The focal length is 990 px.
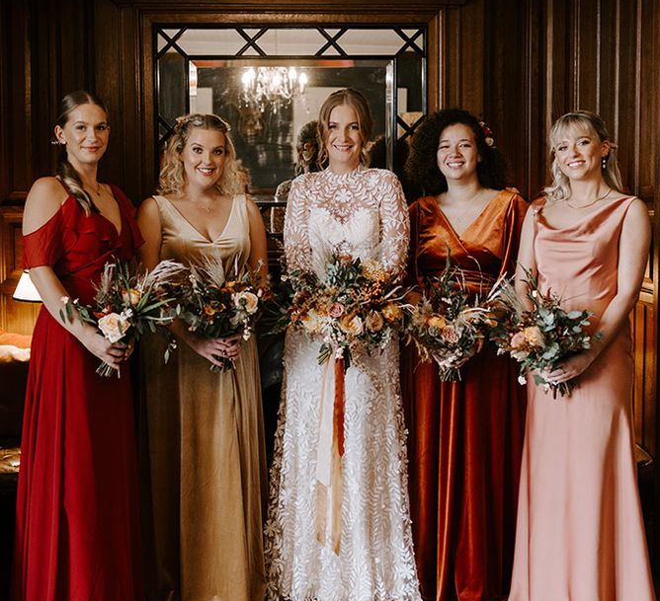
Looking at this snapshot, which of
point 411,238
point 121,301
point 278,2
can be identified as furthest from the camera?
point 278,2

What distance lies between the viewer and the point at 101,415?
11.5ft

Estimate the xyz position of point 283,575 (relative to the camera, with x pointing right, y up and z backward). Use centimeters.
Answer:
(-19, -109, -391)

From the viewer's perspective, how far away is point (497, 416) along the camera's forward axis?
3.85 metres

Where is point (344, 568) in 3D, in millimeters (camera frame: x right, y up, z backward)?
(56, -1043, -3843)

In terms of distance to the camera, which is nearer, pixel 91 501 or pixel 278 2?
pixel 91 501

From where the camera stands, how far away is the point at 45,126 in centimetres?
474

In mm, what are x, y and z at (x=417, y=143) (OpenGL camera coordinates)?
(357, 641, -4052)

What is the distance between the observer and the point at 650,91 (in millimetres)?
4329

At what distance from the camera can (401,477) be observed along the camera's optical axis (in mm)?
3861

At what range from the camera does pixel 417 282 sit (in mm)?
3930

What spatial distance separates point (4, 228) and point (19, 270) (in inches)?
8.5

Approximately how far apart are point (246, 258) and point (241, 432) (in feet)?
2.20

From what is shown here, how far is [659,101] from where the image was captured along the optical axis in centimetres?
416

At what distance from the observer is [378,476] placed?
384 cm

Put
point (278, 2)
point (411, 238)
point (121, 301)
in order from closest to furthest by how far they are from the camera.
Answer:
point (121, 301) → point (411, 238) → point (278, 2)

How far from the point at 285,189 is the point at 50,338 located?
1.62m

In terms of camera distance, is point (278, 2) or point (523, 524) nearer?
point (523, 524)

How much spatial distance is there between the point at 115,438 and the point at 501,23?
281 cm

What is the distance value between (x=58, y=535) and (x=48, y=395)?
0.48 metres

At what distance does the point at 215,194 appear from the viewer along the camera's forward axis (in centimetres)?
388

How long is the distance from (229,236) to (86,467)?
3.32 feet

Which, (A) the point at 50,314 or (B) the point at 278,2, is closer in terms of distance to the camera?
(A) the point at 50,314
